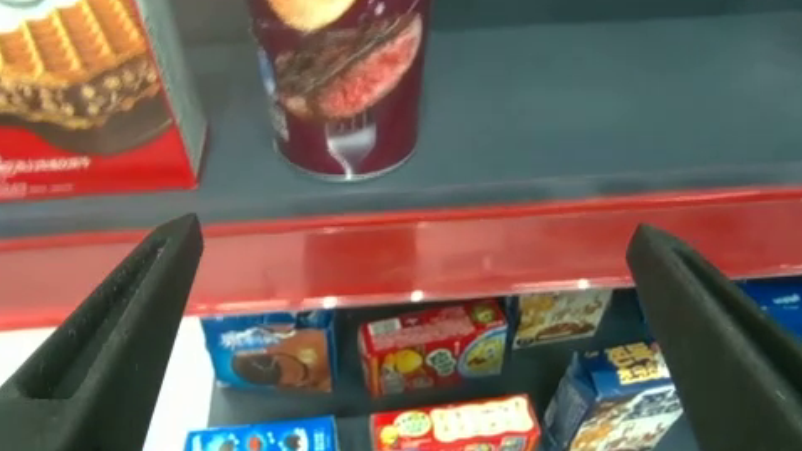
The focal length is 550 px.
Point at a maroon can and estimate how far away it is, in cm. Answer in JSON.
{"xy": [339, 10], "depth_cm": 17.6}
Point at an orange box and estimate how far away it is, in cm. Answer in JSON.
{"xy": [450, 441], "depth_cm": 45.4}
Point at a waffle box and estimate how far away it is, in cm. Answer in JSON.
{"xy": [26, 64], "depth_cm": 17.9}
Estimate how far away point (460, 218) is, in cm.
21.7
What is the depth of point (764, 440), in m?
0.081
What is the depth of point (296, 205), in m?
0.220
